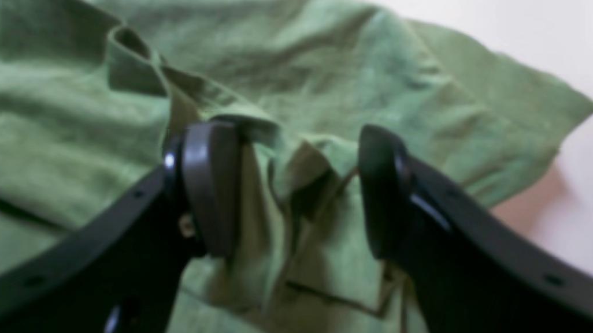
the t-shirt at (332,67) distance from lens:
11 cm
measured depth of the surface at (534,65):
15 cm
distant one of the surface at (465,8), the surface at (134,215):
The surface at (465,8)
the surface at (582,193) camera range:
15 cm
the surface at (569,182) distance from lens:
15 cm
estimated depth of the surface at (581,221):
15 cm
